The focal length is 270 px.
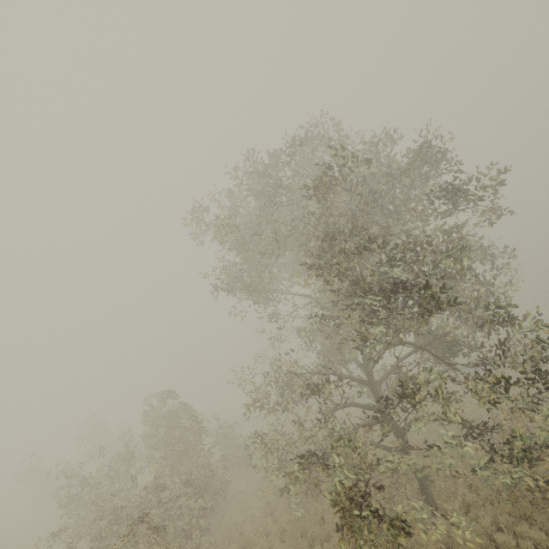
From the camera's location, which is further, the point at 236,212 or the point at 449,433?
the point at 236,212

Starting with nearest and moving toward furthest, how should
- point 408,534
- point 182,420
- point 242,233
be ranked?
1. point 408,534
2. point 242,233
3. point 182,420

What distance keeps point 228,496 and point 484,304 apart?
19266mm

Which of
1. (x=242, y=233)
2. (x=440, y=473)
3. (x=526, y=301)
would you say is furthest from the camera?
(x=526, y=301)

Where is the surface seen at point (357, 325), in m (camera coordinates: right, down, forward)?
(2.23, 1.37, 7.39)

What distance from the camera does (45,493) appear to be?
27.5 meters

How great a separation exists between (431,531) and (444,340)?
25.4ft

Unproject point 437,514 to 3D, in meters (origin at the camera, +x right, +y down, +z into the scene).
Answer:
(4.46, 6.54, 7.49)

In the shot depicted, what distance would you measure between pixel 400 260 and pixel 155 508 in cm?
1450

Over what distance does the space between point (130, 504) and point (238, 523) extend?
5.99 metres

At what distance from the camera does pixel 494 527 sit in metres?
9.39

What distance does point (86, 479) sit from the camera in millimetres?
15867

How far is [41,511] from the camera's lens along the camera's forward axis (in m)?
27.3

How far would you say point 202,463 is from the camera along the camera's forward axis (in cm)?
1589

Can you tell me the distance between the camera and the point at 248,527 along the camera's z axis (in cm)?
1353

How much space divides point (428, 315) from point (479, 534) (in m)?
8.70

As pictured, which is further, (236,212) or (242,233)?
(236,212)

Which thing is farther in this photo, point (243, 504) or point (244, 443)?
point (244, 443)

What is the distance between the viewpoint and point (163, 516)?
12172 mm

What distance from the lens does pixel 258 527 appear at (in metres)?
13.7
